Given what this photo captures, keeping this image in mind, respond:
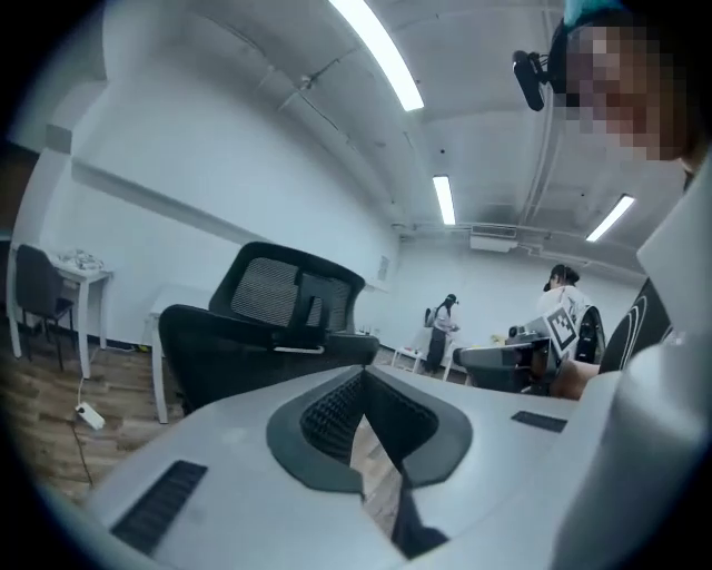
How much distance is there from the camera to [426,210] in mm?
3272

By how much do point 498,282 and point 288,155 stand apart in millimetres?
4405

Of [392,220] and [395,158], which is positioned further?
[392,220]

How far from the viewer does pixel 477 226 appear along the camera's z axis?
2.839m

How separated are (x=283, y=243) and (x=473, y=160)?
2924 millimetres

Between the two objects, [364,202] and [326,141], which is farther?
[364,202]

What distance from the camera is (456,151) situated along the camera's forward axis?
1.825 m

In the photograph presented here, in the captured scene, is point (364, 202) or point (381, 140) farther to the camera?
point (364, 202)

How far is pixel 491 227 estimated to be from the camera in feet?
8.795

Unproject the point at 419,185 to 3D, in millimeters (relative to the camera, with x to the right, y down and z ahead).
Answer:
(1112, -1773, 2645)

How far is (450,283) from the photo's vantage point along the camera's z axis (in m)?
3.616

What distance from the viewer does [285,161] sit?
167.6 centimetres

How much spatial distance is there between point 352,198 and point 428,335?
329.6 cm

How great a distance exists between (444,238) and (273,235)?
3.854 meters

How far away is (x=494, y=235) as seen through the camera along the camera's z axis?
2657 mm

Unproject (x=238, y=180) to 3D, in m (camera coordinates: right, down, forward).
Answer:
(-1.213, -1.059, 1.341)

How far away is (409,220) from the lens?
11.733 ft
